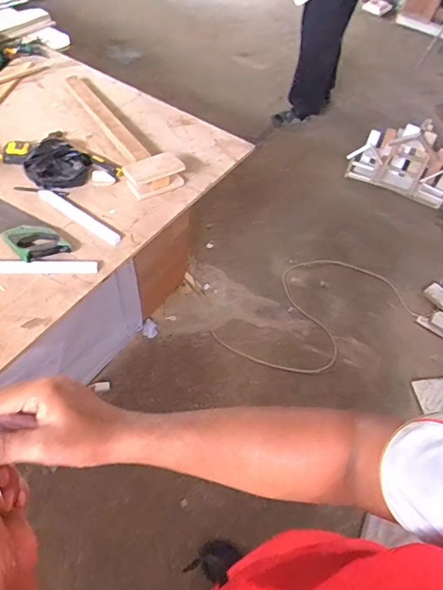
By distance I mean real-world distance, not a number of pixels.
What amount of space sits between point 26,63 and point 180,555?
1.855 m

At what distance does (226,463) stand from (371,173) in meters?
2.498

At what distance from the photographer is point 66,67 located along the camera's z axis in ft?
5.384

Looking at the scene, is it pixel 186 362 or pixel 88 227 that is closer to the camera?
pixel 88 227

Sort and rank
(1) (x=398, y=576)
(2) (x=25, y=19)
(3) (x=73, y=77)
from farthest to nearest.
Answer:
1. (2) (x=25, y=19)
2. (3) (x=73, y=77)
3. (1) (x=398, y=576)

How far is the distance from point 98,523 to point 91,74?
161.5 cm

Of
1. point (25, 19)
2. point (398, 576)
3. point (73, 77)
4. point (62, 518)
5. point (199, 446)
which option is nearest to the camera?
point (398, 576)

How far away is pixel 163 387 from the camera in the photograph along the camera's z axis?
78.87 inches

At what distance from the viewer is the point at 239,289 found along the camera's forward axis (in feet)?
6.965

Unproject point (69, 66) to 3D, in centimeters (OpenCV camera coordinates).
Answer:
(-58.2, -87.6, 164.3)

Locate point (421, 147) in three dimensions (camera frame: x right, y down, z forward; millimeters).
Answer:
(1085, -801, 2331)

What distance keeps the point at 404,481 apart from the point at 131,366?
5.650 ft

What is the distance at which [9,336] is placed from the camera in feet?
3.153

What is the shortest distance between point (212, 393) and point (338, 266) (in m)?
0.867

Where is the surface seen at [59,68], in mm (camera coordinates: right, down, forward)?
(-620, -865, 1641)

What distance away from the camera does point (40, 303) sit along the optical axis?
1.017m

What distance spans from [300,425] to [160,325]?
1530 mm

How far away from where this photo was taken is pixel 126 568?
1386 mm

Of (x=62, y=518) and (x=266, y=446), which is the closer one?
(x=266, y=446)

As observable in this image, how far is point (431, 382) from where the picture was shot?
5.688ft

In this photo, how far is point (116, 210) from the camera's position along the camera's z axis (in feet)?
4.072

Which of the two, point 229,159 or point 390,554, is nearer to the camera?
point 390,554

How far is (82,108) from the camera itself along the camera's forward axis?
1480 millimetres
